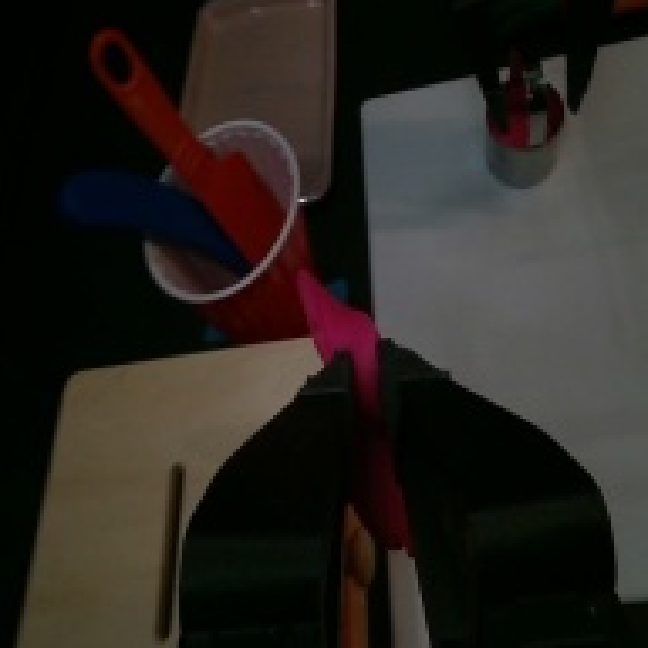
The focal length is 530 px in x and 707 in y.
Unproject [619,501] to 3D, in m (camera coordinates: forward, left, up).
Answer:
(0.303, -0.174, -0.078)

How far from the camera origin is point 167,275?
320 millimetres

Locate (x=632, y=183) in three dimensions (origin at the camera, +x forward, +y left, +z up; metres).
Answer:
(0.364, -0.224, 0.076)

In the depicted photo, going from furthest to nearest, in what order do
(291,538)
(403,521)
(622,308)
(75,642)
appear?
(622,308) > (75,642) > (403,521) > (291,538)

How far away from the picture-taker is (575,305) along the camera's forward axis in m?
0.345

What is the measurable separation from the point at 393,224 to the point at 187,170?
15.7 cm

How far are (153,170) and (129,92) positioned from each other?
20.4cm

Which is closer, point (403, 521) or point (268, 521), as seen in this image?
point (268, 521)

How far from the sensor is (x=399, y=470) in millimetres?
126

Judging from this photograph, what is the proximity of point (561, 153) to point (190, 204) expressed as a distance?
271 millimetres

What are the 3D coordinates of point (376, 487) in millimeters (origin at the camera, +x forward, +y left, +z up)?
(136, -13, -31)

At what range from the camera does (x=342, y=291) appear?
0.387 meters

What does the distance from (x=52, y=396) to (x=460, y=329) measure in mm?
315

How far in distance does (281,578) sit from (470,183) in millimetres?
355

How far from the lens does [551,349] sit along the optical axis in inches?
13.36

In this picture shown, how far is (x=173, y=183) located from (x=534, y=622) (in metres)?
0.294

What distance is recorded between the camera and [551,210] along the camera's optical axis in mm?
370

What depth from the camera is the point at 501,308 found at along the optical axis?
35.6 cm

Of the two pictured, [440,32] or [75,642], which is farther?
[440,32]

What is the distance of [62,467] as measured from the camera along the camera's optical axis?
0.875ft

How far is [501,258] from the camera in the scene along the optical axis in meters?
0.367

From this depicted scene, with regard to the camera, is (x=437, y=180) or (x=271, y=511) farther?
(x=437, y=180)

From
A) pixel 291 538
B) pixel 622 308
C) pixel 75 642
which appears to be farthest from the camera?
pixel 622 308
